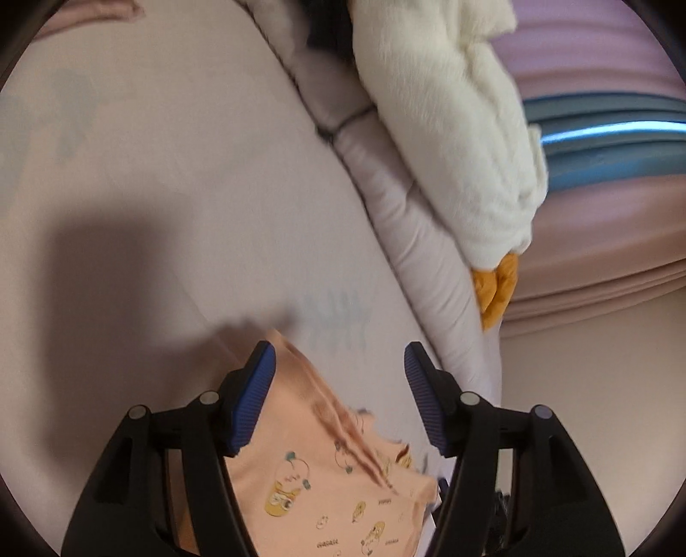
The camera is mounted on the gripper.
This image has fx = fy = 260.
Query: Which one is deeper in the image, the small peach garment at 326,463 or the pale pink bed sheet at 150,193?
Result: small peach garment
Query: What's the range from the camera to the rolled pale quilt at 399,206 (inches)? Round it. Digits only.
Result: 11
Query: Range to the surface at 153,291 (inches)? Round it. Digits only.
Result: 5
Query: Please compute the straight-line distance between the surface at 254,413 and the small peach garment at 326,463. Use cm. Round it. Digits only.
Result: 17
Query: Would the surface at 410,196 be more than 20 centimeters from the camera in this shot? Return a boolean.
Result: true
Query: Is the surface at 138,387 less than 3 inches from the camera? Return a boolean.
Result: false
